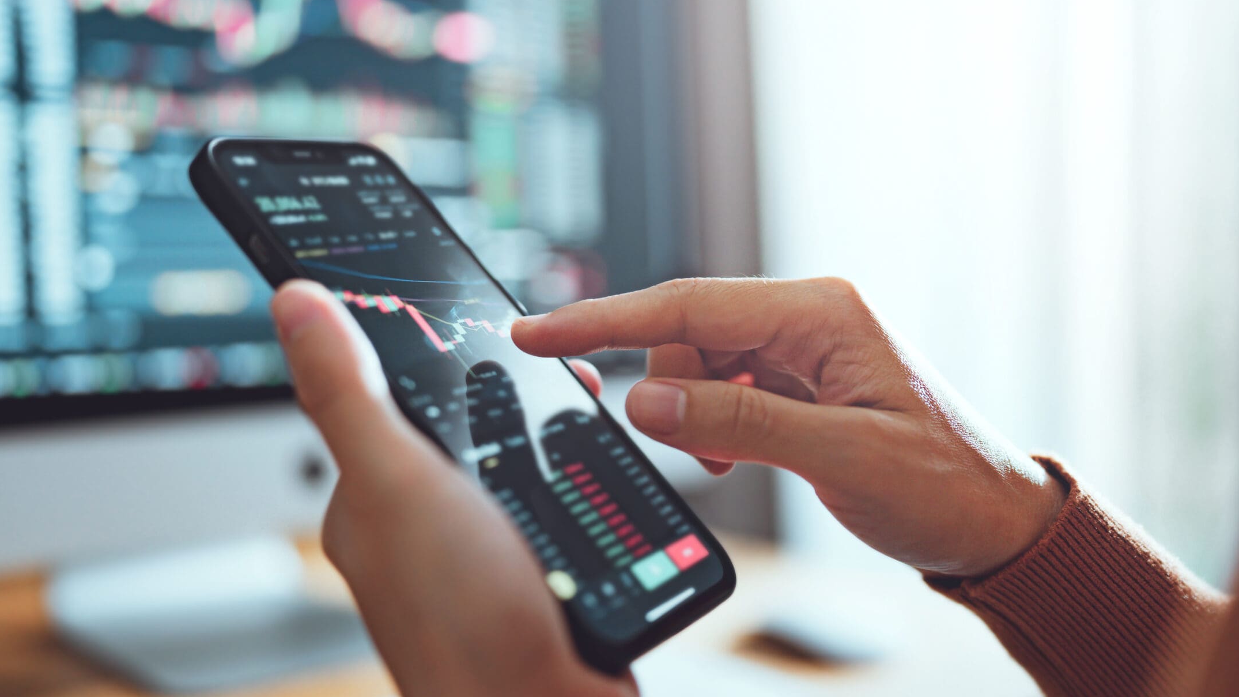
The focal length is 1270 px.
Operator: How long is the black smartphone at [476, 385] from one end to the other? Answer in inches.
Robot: Roughly 5.5 in.
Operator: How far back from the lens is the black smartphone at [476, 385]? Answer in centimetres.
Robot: I'd say 26.3 cm.
